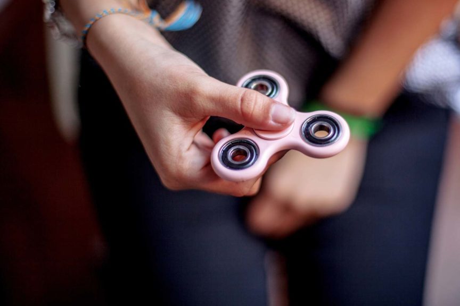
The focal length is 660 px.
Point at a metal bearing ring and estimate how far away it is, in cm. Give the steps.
Pixel: (239, 154)
Opposite edges: (219, 158), (258, 150)
Size in pixels = √((258 - 219)² + (158 - 150)²) = 40 px
Physical size ≈ 2.2 cm
Distance from the camera = focal length × physical size / size in pixels = 660 × 2.2 / 40 = 36.3 cm
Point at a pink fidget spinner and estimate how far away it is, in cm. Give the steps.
Pixel: (267, 143)
Opposite edges: (212, 154), (339, 116)
Size in pixels = √((339 - 212)² + (154 - 116)²) = 133 px
Physical size ≈ 7.4 cm
Distance from the camera = focal length × physical size / size in pixels = 660 × 7.4 / 133 = 36.7 cm
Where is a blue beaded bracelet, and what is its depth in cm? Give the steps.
Pixel: (101, 16)
Opposite edges: (81, 31), (126, 8)
Size in pixels = √((126 - 81)² + (31 - 8)²) = 51 px
Physical size ≈ 3.2 cm
Distance from the camera = focal length × physical size / size in pixels = 660 × 3.2 / 51 = 41.4 cm
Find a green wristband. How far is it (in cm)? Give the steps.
Pixel: (352, 120)
Opposite edges: (306, 104), (377, 130)
Size in pixels = √((377 - 306)² + (130 - 104)²) = 76 px
Physical size ≈ 5.7 cm
Distance from the camera = focal length × physical size / size in pixels = 660 × 5.7 / 76 = 49.5 cm
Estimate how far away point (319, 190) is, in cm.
47.5
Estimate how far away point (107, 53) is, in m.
0.405
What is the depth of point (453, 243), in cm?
63.4
